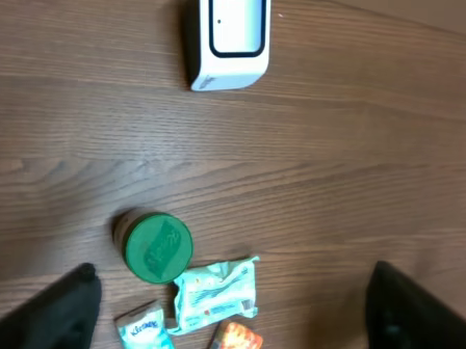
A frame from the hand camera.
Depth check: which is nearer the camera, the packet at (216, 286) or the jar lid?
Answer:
the jar lid
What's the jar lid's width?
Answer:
approximately 6.3 centimetres
